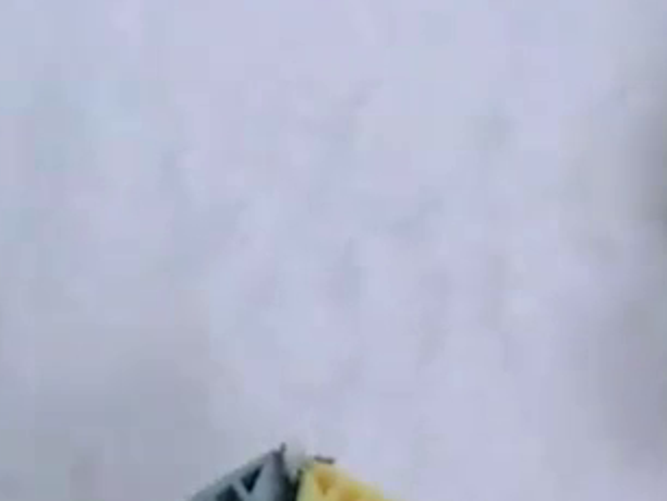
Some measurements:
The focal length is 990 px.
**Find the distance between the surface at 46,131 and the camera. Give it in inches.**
6.2 in

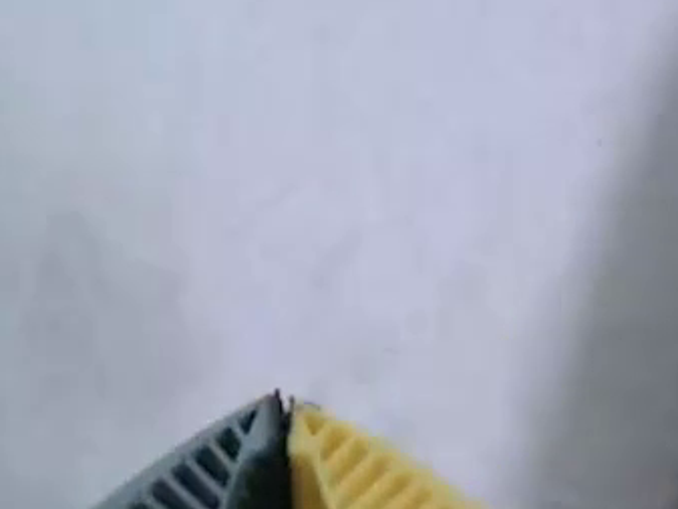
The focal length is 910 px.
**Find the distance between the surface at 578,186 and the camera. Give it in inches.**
7.3 in

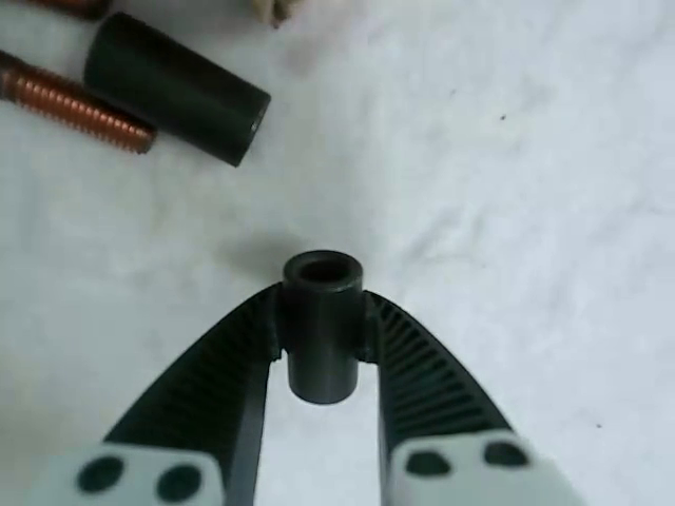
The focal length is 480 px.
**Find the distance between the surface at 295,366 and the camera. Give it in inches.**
4.8 in

